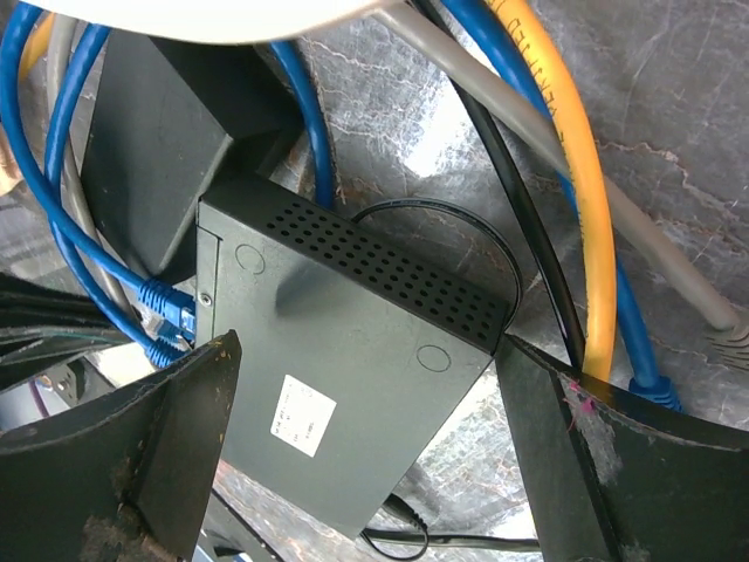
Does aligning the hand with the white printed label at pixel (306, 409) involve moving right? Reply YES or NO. NO
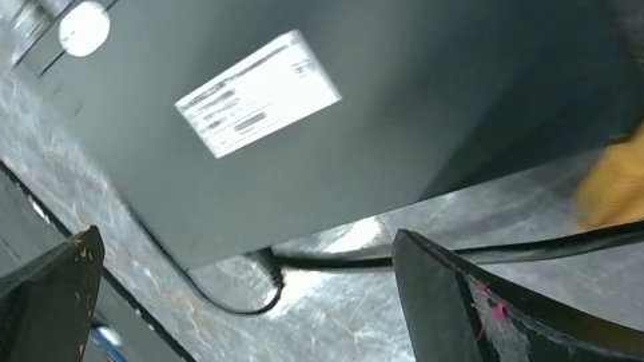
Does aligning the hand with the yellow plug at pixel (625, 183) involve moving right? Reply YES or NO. YES
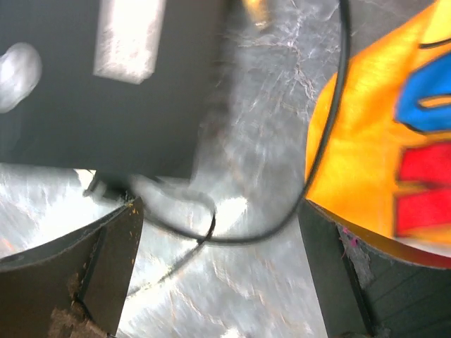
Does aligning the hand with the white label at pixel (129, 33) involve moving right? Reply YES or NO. NO
